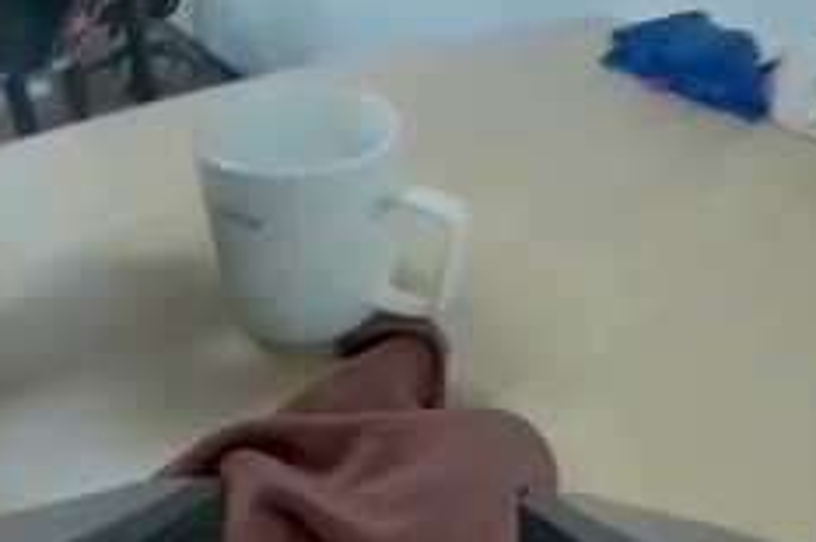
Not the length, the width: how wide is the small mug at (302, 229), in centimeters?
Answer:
about 9.2 cm
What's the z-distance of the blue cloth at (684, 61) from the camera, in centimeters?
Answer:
about 52.4 cm
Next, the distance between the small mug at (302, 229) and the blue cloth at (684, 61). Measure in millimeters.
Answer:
about 528 mm
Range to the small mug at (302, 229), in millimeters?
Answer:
about 210 mm
